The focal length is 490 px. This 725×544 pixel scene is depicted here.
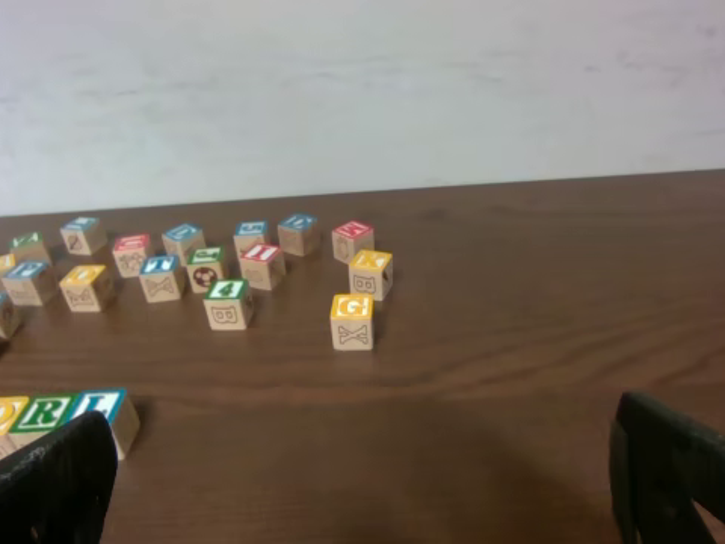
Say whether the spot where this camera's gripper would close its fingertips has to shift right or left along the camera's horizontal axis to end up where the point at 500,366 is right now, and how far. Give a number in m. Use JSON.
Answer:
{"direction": "right", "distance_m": 0.098}

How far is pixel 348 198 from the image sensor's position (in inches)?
23.84

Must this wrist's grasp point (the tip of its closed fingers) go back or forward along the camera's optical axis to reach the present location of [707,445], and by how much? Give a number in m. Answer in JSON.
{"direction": "back", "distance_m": 0.023}

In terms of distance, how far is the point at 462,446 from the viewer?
0.288 m

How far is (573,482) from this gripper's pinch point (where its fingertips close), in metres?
0.220

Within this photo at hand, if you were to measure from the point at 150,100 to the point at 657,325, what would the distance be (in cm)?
55.2

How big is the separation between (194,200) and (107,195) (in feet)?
0.355

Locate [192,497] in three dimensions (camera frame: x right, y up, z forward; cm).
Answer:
(-9.4, -12.5, 26.9)

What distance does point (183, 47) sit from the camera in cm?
52.5

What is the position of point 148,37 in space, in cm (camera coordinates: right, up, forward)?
(-23.0, 25.3, 51.8)

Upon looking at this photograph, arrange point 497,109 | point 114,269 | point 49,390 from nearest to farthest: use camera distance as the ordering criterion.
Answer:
point 49,390 → point 114,269 → point 497,109

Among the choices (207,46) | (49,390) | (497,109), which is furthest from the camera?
(497,109)

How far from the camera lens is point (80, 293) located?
41.5 cm

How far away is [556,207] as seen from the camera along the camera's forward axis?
55.2cm

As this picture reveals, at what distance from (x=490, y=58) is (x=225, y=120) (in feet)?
1.012

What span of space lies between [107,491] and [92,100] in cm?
57.9

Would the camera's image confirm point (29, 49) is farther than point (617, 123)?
No

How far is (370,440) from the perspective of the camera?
296 mm

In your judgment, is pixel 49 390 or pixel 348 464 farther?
pixel 49 390

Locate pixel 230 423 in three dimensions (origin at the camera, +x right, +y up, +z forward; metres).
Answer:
(-0.085, -0.097, 0.312)

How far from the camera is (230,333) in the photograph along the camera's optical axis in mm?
390

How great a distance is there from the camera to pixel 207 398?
0.331m

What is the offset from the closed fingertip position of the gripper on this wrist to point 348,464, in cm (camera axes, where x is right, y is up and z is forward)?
(-0.6, -7.6, 18.7)

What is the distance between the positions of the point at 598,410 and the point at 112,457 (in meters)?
0.294

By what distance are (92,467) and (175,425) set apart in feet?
0.809

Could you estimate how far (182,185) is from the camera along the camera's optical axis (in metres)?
0.607

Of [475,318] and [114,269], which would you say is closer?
[475,318]
